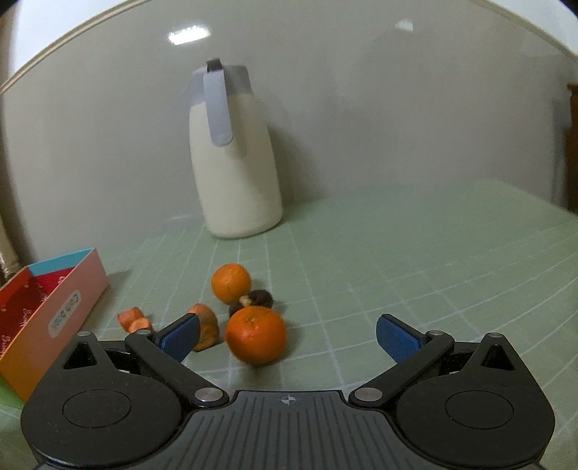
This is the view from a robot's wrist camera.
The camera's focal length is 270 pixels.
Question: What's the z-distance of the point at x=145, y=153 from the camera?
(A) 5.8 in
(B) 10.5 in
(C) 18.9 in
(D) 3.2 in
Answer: C

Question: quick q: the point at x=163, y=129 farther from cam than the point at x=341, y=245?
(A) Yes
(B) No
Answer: A

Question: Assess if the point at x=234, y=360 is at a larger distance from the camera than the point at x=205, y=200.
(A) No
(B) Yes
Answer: A

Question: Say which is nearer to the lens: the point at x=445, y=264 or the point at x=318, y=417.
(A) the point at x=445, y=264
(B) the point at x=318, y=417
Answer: B

